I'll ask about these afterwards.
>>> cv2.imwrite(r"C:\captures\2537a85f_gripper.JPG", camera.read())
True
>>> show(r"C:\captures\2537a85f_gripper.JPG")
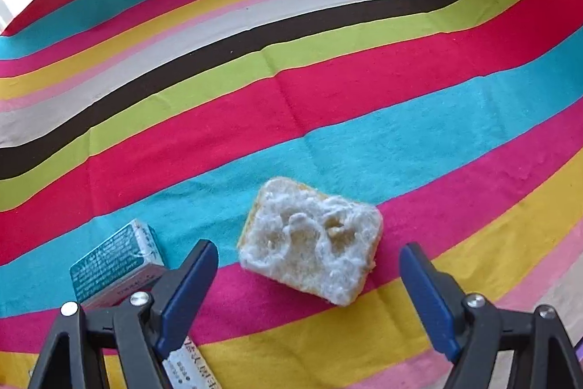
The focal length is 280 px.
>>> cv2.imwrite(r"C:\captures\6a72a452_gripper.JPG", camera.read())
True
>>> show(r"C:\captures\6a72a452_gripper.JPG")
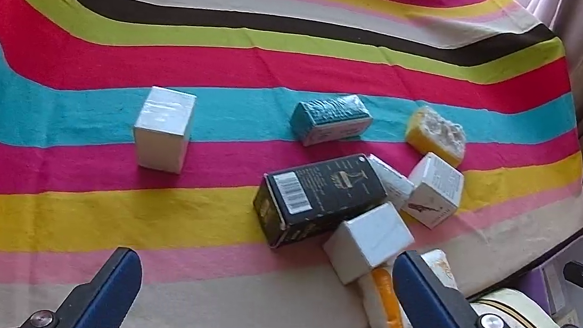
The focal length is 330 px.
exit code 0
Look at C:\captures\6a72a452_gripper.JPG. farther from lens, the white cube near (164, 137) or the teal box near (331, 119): teal box
